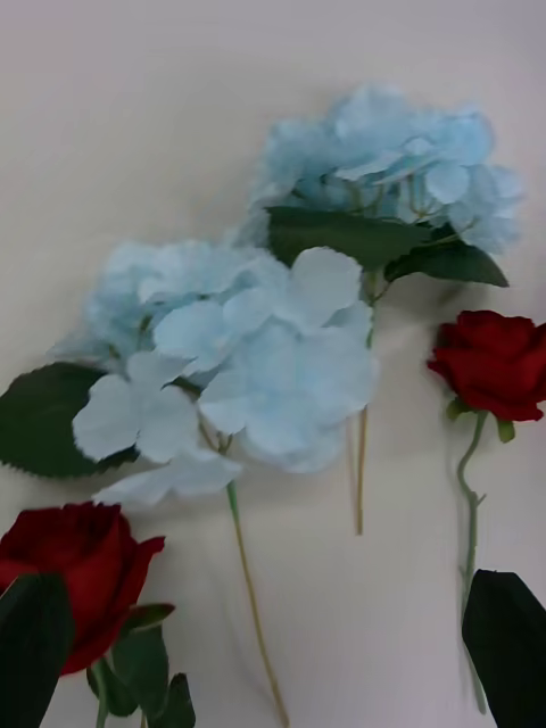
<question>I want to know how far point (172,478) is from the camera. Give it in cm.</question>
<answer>The camera is 18.8 cm from point (172,478).</answer>
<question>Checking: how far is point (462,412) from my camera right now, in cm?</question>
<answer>33.0 cm from the camera.</answer>
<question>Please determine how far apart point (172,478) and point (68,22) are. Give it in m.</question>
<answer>About 0.266 m, straight-line.</answer>
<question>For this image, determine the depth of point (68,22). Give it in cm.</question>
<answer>It's about 25.5 cm away.</answer>
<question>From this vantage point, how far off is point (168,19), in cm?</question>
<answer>27.4 cm.</answer>
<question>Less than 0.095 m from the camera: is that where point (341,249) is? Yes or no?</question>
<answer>No.</answer>
